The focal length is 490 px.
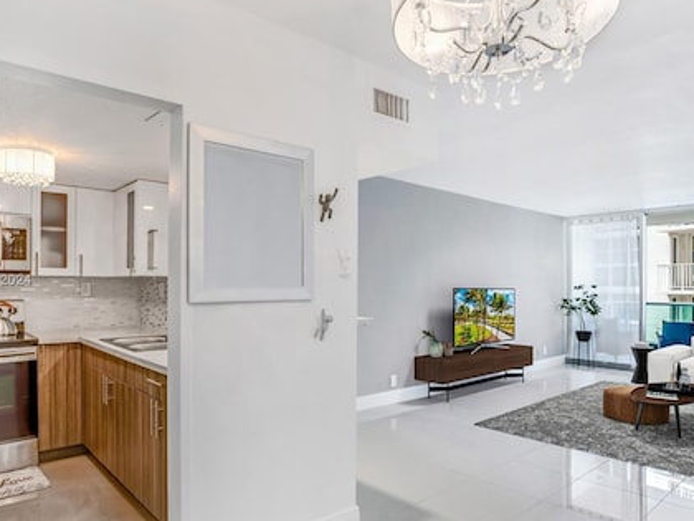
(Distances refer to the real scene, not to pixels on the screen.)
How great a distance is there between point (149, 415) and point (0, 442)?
165cm

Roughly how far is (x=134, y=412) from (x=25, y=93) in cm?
179

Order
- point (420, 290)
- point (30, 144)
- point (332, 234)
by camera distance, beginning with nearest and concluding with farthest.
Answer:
point (332, 234) → point (30, 144) → point (420, 290)

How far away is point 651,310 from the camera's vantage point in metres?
8.43

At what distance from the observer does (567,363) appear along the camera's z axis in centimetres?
842

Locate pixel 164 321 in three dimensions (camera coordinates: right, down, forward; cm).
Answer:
(-172, 58, 461)

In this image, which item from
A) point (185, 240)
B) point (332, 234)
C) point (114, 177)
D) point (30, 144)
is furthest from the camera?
point (114, 177)

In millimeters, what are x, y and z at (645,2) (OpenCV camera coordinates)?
(1260, -1084, 2118)

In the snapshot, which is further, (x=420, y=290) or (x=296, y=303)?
(x=420, y=290)

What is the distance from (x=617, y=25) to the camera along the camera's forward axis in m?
2.32

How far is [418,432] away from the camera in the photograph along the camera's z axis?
4.41m

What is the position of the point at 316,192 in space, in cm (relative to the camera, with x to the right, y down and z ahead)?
(-16, -34, 251)

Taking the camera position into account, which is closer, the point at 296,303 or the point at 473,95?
the point at 296,303

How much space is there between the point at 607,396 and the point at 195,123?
4.70 meters

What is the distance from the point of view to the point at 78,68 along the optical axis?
182cm

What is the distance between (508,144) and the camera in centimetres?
429

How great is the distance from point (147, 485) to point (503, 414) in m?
3.61

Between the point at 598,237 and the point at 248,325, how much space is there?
7828 mm

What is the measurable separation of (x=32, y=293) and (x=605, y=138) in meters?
5.05

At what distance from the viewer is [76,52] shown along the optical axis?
1.81 meters

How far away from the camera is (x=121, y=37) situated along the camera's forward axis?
6.33 feet

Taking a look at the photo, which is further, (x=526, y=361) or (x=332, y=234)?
(x=526, y=361)

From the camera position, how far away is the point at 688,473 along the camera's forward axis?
3394 millimetres
